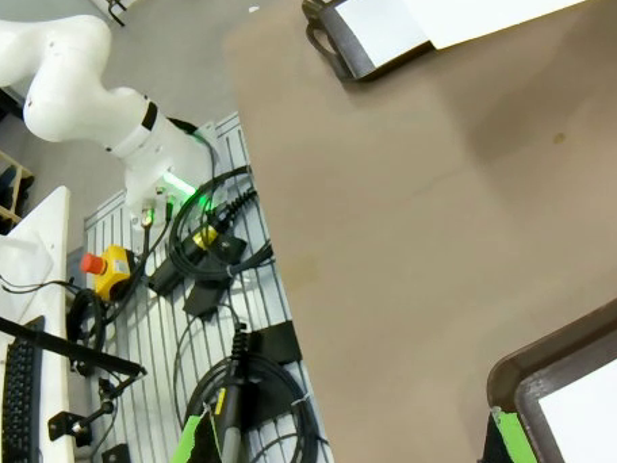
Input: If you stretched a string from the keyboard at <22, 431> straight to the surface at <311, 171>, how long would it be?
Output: Roughly 75.4 cm
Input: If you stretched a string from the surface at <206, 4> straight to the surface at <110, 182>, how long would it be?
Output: Roughly 143.0 cm
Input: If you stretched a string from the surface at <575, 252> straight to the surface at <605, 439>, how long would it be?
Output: Roughly 18.1 cm
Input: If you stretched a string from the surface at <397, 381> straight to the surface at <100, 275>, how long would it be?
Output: Roughly 67.0 cm
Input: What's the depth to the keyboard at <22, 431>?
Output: Roughly 79.6 cm
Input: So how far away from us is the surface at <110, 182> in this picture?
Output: Roughly 263.4 cm
